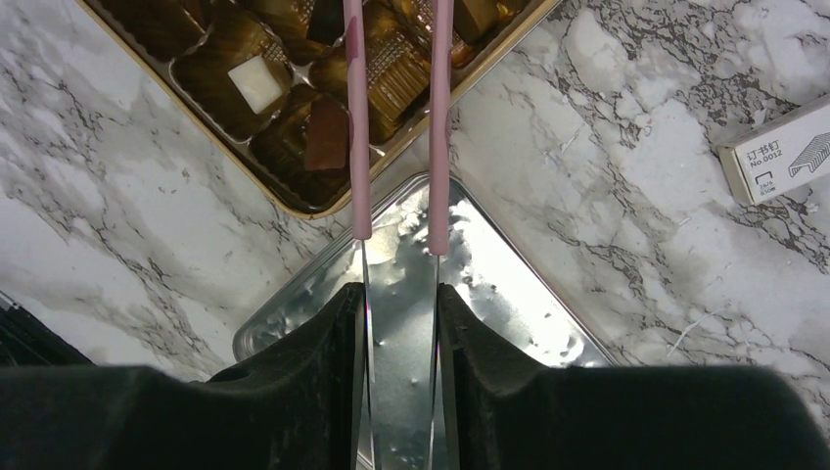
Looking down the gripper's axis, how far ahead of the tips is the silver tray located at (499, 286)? Around 5.4 cm.
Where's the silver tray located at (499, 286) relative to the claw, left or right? Right.
